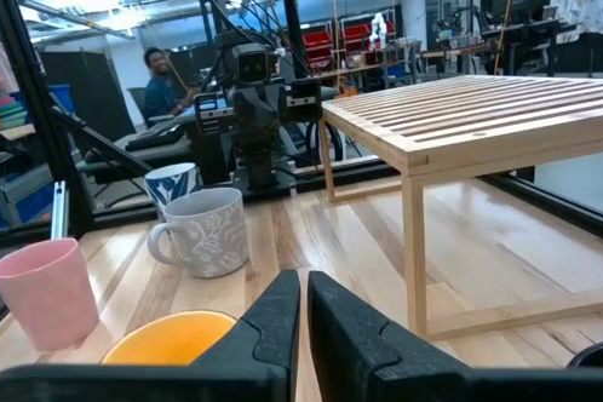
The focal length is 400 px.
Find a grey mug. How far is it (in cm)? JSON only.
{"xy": [204, 216], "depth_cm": 46.6}
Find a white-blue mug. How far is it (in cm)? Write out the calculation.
Location: (173, 181)
Edges: (151, 198), (199, 175)
Span in the image = √((199 − 151)² + (198 − 175)²) = 53 px
Physical span ≈ 8.6 cm
Depth = focal length × physical span ÷ span in the image = 400 × 8.6 ÷ 53 = 64.9 cm
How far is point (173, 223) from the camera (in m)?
0.480
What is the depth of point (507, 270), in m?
0.412
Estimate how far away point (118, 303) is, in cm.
49.4
